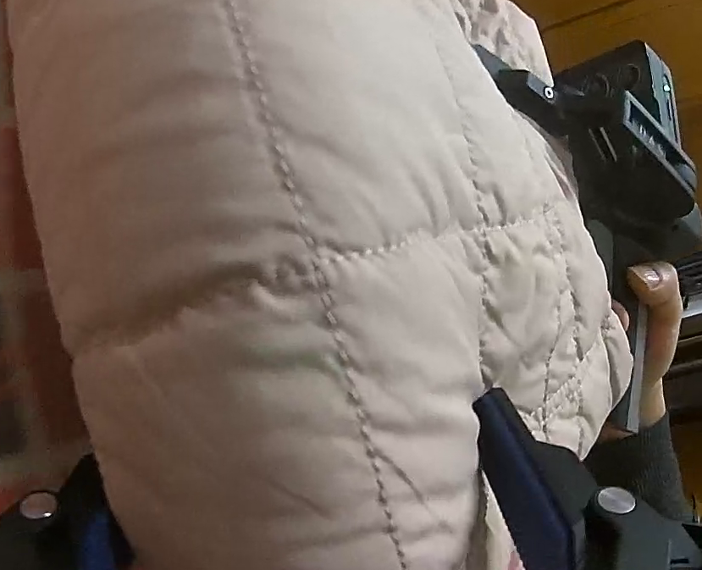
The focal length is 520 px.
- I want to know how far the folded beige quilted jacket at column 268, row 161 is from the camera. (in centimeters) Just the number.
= 7.2
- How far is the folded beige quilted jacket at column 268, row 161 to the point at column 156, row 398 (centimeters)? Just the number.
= 3.9
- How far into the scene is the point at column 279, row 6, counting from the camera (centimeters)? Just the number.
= 7.4
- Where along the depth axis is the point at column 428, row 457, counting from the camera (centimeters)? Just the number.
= 8.6
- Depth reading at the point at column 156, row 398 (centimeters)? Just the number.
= 7.2
